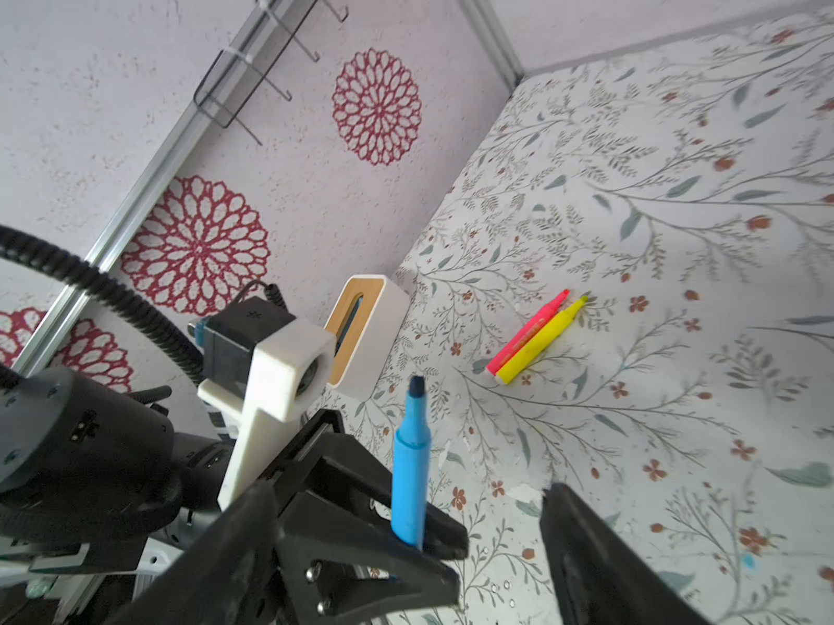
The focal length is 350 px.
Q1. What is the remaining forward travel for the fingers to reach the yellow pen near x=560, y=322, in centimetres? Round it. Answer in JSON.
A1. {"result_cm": 25}

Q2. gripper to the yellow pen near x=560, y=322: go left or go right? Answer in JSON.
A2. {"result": "right"}

